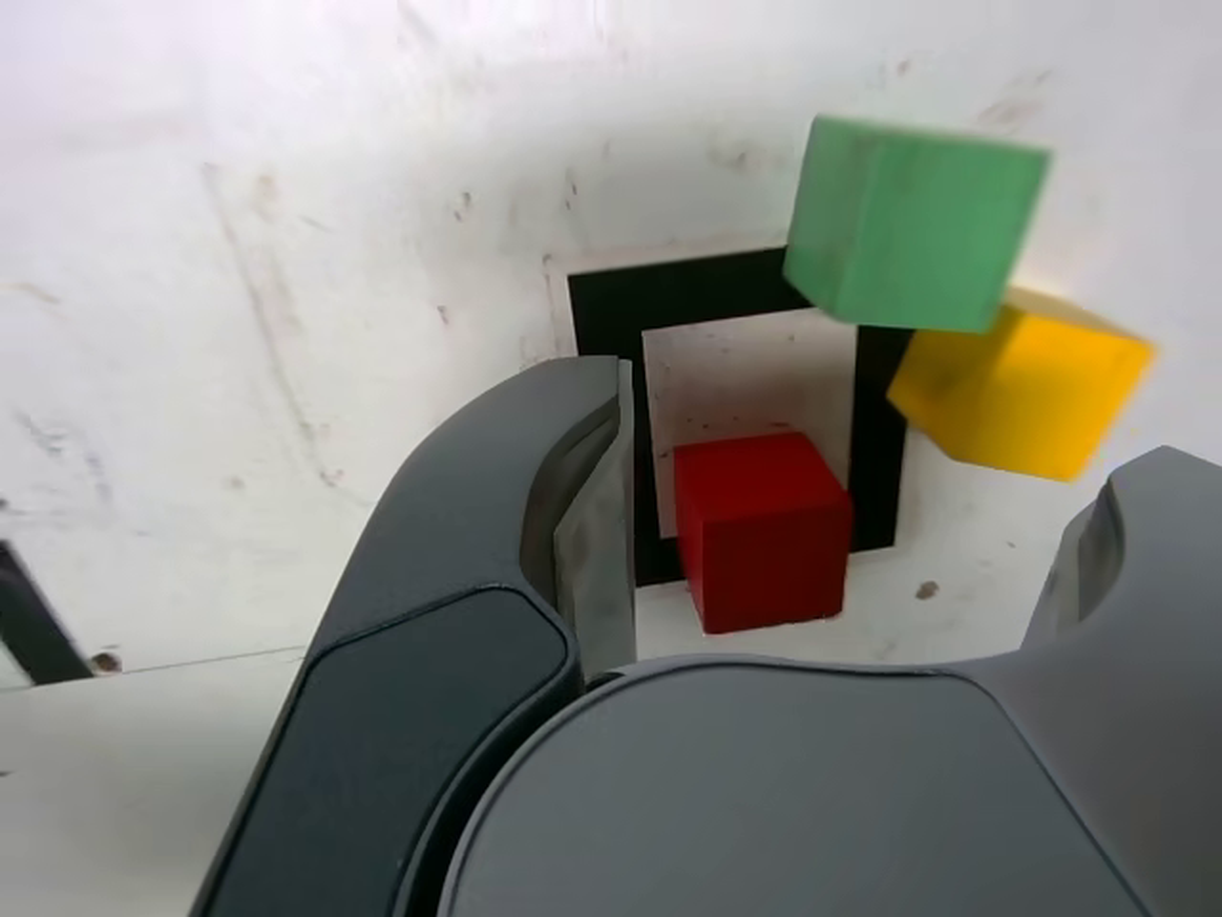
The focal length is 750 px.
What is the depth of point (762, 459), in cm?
20.5
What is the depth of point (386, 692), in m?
0.07
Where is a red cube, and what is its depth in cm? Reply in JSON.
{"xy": [762, 528], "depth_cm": 18.7}
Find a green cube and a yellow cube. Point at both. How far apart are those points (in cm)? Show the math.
Green cube: pixel (913, 222), depth ≈ 14.8 cm
Yellow cube: pixel (1020, 386), depth ≈ 16.9 cm
Difference in the image plane ≈ 4.5 cm
Depth difference = 16.9 − 14.8 = 2.1 cm
Distance = √(difference in the image plane² + depth difference²) = √(4.5² + 2.1²) = 5.0 cm
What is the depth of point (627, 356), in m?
0.20
